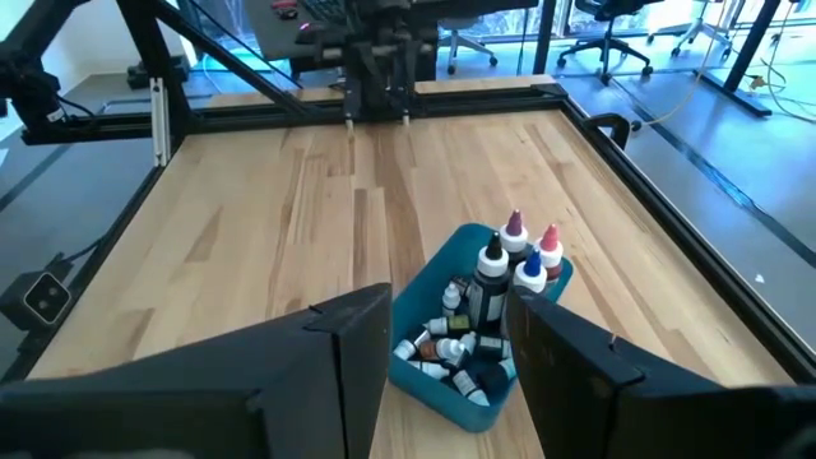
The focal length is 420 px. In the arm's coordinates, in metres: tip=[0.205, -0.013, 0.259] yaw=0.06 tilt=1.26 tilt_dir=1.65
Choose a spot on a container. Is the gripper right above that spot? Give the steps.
Container: at (440, 388)
Going straight down, the gripper lands: below the image
Gap right in the image ≈ -0.003 m
Gap up in the image ≈ 0.101 m
Image right, in the arm's axes = (cos(yaw), sin(yaw)) = (cos(0.06), sin(0.06)) = (0.998, 0.060)
Image up, in the arm's axes = (-sin(yaw), cos(yaw)) = (-0.060, 0.998)
Move = gap right × image right + gap up × image up = -0.003 × (0.998, 0.060) + 0.101 × (-0.060, 0.998) = (-0.009, 0.101) m
Target = tip + move = (0.205, -0.013) + (-0.009, 0.101) = (0.196, 0.088) m
Distance to move = √((-0.009)² + 0.101²) = 0.101 m
Lined up (within 0.02 m)? 0.101 ≥ 0.02, so no
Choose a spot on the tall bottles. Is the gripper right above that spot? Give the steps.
Tall bottles: at (491, 274)
Going straight down, the gripper lands: below the image
Gap right in the image ≈ 0.047 m
Gap up in the image ≈ 0.192 m
Image right, in the arm's axes = (cos(yaw), sin(yaw)) = (cos(0.06), sin(0.06)) = (0.998, 0.060)
Image up, in the arm's axes = (-sin(yaw), cos(yaw)) = (-0.060, 0.998)
Move = gap right × image right + gap up × image up = 0.047 × (0.998, 0.060) + 0.192 × (-0.060, 0.998) = (0.035, 0.194) m
Target = tip + move = (0.205, -0.013) + (0.035, 0.194) = (0.240, 0.181) m
Distance to move = √(0.035² + 0.194²) = 0.197 m
Lined up (within 0.02 m)? 0.197 ≥ 0.02, so no
